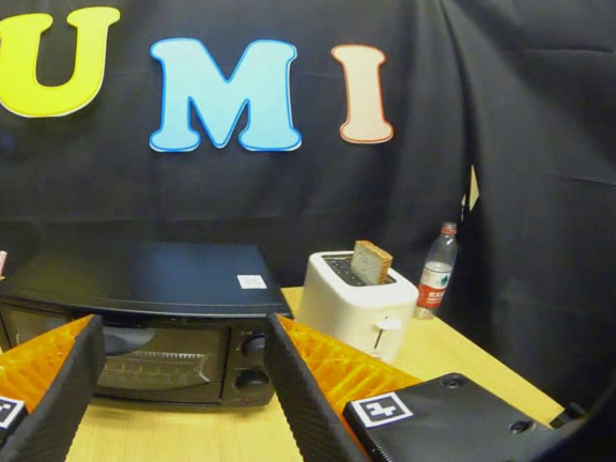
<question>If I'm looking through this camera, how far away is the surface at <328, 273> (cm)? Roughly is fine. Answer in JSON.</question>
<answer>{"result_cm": 52}</answer>
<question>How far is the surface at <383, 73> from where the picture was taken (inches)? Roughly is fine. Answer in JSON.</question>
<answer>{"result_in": 34}</answer>
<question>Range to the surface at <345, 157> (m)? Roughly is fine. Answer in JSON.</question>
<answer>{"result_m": 0.90}</answer>
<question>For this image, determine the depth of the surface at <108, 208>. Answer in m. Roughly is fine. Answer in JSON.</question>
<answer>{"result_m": 0.72}</answer>
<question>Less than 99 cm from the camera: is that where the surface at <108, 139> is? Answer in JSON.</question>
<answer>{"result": true}</answer>
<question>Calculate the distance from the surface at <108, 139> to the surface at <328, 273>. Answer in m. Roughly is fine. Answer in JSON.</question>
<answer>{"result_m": 0.59}</answer>
